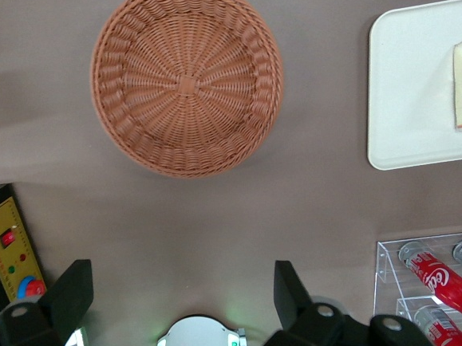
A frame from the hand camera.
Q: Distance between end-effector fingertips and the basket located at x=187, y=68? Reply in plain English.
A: Around 15.5 inches, I'd say.
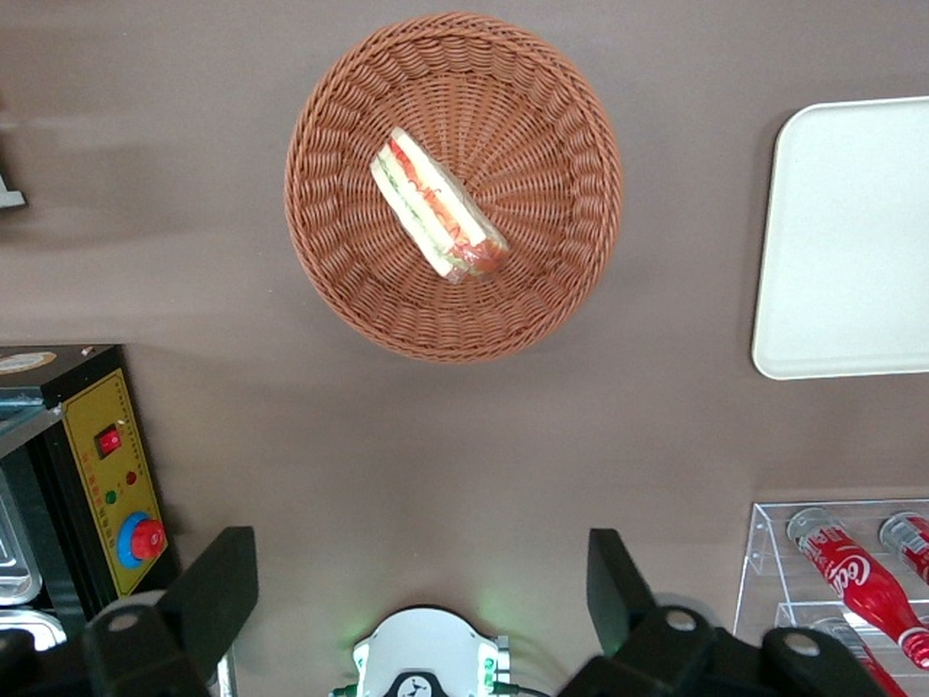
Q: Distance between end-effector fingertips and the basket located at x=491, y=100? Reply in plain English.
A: Around 17.0 inches, I'd say.
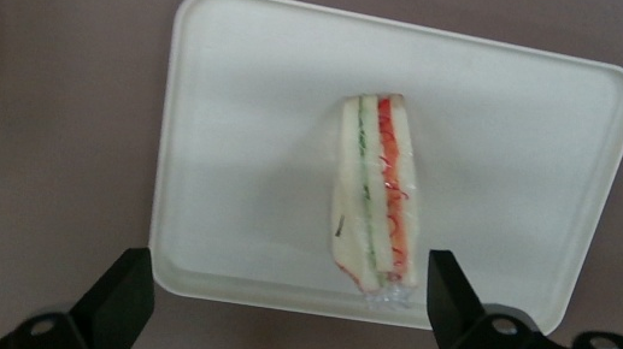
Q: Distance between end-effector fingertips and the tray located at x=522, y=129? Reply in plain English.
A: Around 11.3 inches, I'd say.
